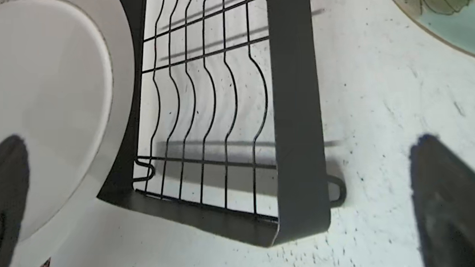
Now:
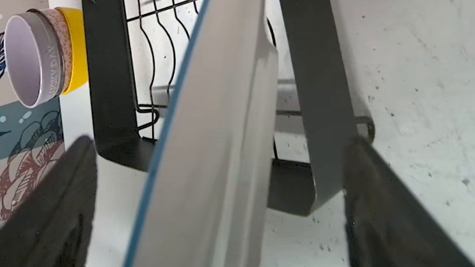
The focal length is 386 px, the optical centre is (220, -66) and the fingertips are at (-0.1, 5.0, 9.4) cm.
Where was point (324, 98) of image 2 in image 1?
[299, 154]
